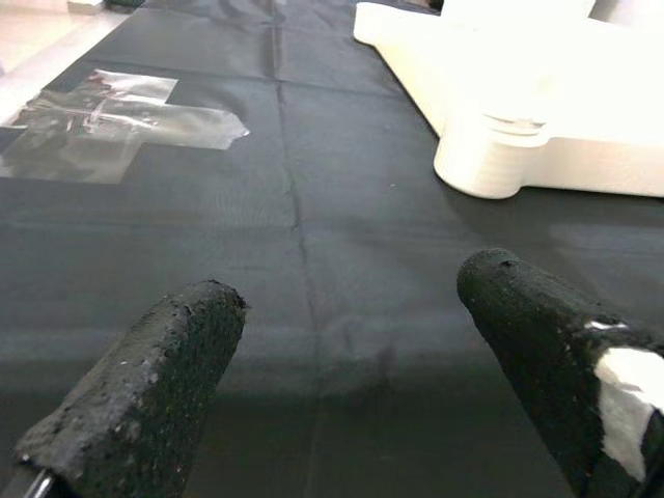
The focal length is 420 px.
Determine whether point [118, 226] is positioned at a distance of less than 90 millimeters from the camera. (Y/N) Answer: N
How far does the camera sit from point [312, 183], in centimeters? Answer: Its depth is about 23.1 centimeters.
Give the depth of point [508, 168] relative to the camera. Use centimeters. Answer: Estimated at 22.4 centimeters.
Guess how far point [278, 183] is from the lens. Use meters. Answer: Point [278, 183] sits about 0.225 meters away.
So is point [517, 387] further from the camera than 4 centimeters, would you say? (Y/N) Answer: Y
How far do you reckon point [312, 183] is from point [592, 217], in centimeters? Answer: approx 17.3 centimeters
